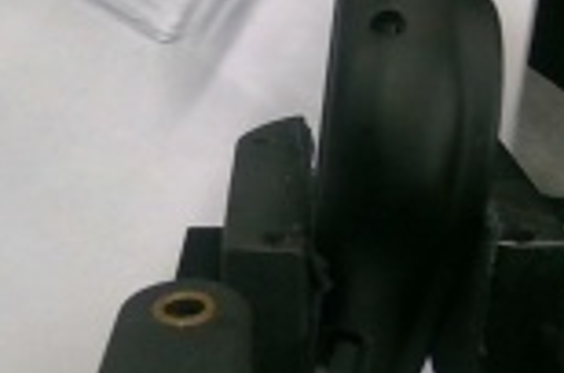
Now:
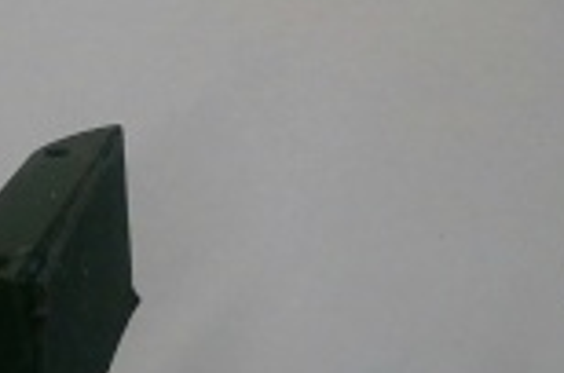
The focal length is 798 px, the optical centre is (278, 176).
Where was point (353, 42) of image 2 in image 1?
out of view
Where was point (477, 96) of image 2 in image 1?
out of view
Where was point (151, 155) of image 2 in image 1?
out of view
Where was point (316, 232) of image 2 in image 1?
out of view
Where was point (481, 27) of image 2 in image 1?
out of view
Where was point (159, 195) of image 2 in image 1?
out of view
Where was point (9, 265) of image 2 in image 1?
on the gripper
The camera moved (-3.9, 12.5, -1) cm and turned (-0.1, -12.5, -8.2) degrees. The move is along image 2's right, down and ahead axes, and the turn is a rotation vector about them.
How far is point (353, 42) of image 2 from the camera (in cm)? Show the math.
Match in image 1: out of view, so can't triangulate
Depth by eye ≈ 24.0 cm
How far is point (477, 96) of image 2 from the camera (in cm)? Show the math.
Match in image 1: out of view, so can't triangulate
Depth by eye ≈ 24.8 cm
